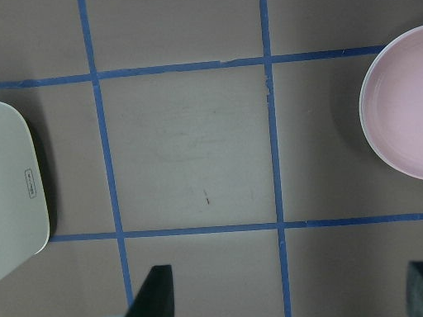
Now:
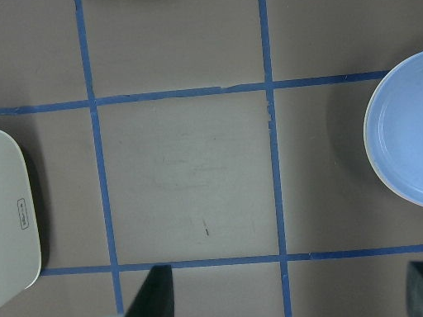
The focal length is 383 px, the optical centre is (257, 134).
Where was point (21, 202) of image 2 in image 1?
[28, 173]
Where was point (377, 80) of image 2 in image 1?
[373, 55]
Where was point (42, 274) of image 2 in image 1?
[51, 240]
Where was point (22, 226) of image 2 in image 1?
[30, 195]
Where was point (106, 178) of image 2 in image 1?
[110, 150]
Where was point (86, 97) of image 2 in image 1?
[88, 71]
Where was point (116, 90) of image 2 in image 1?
[118, 64]
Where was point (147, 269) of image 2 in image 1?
[151, 236]
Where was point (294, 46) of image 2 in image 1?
[292, 20]
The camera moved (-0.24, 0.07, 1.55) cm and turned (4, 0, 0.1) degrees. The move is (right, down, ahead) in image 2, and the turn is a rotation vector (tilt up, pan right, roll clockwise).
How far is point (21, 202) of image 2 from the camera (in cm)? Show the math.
Same point in image 1: (28, 173)
Lens distortion: small
Corrected for the turn = (28, 173) rotated by (-4, 0, -0.1) degrees = (26, 201)
Parallax in x = 26 - 21 = 5 px, too small to triangulate
Estimated depth ≈ 50.4 cm
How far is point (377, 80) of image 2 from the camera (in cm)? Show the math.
Same point in image 1: (373, 55)
Lens distortion: small
Corrected for the turn = (373, 55) rotated by (-4, 0, -0.1) degrees = (372, 82)
Parallax in x = 372 - 377 = -5 px, too small to triangulate
Estimated depth ≈ 49.8 cm
